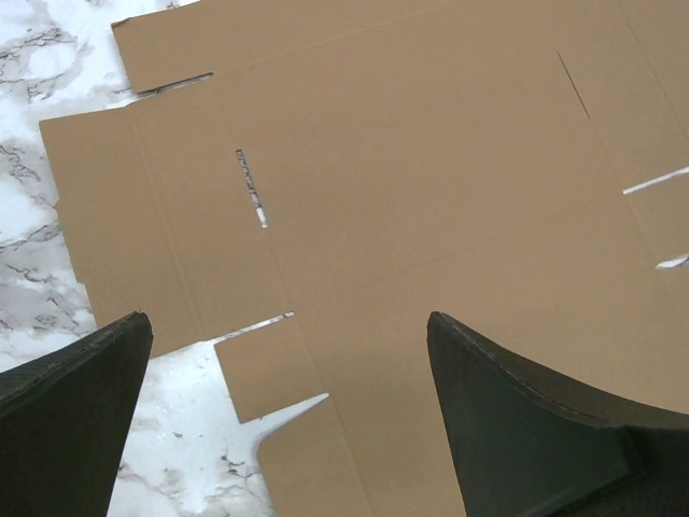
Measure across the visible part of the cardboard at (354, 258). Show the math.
True size ≈ 42.1 cm
Edges: (72, 258), (669, 258)
Size in pixels = 669 − 72 = 597 px
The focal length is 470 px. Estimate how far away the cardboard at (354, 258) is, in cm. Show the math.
Depth = focal length × true size ÷ size in pixels = 470 × 42.1 ÷ 597 = 33.1 cm
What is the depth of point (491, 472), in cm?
9.9
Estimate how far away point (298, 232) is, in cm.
32.6
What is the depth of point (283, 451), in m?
0.300
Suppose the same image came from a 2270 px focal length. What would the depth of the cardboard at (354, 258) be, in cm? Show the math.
Depth = focal length × true size ÷ size in pixels = 2270 × 42.1 ÷ 597 = 160.1 cm
